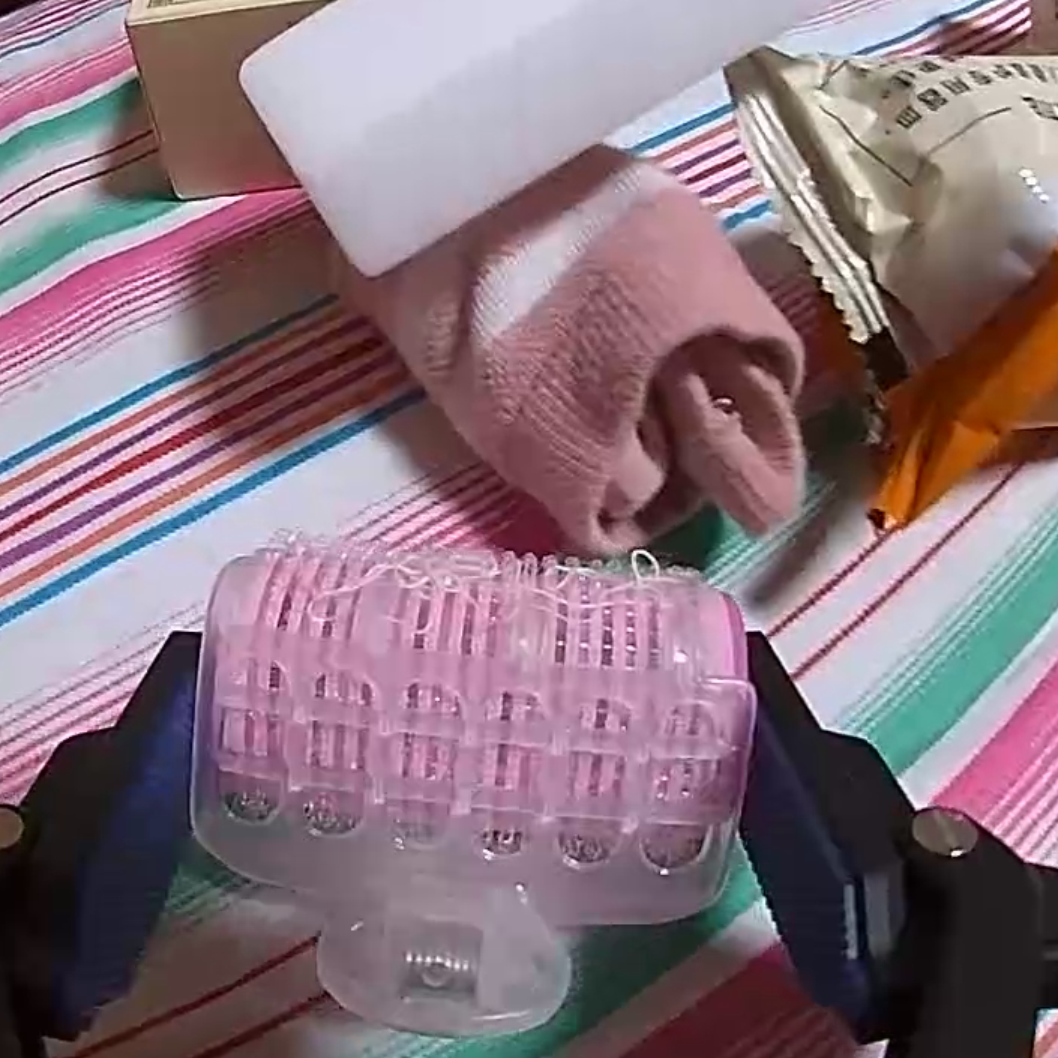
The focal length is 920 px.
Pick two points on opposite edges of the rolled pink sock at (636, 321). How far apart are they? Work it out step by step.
Real size ~ 4.8 cm
Edges: (477, 453), (731, 243)
Size in pixels = sqrt((731 - 477)**2 + (453 - 243)**2) = 330 px
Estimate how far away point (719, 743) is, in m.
0.093
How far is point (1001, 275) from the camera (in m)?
0.111
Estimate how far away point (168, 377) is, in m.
0.166
